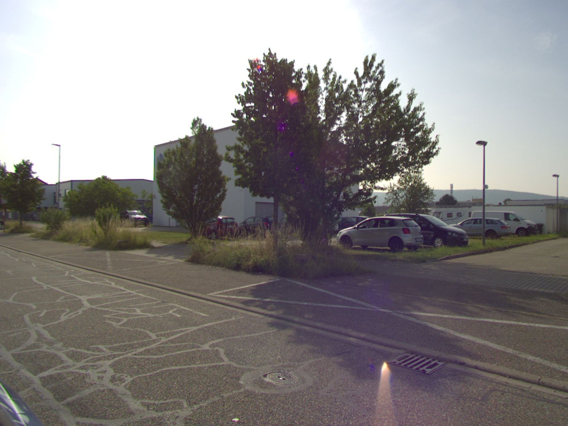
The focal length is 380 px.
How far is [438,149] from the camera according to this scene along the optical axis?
13059 mm

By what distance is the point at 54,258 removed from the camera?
51.9 feet

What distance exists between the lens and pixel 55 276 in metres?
10.9

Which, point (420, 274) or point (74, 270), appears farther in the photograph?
point (74, 270)

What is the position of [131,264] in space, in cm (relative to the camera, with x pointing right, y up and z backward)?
(-511, -167, -1329)

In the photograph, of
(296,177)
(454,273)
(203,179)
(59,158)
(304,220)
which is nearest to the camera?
(454,273)

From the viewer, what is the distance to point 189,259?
13035 mm

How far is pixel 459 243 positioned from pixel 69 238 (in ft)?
69.1

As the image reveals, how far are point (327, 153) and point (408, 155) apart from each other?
2822 millimetres

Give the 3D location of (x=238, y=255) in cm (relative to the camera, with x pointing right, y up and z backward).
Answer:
(-131, -122, -1136)

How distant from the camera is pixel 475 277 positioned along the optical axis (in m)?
8.97

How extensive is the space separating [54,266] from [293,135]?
961 cm

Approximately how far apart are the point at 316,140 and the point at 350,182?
123 inches

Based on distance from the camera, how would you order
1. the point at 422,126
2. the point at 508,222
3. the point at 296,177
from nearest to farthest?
the point at 296,177
the point at 422,126
the point at 508,222

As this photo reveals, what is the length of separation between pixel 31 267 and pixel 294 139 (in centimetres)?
955

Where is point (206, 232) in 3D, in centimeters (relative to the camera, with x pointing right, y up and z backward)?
(-481, -115, -2414)

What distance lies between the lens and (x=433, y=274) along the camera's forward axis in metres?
9.54

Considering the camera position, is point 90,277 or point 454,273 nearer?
point 454,273

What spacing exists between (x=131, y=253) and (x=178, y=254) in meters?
2.41

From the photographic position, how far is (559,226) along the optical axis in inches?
1181

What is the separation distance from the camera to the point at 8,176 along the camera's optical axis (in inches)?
1640

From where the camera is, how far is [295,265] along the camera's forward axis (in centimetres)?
968

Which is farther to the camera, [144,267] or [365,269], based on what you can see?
[144,267]
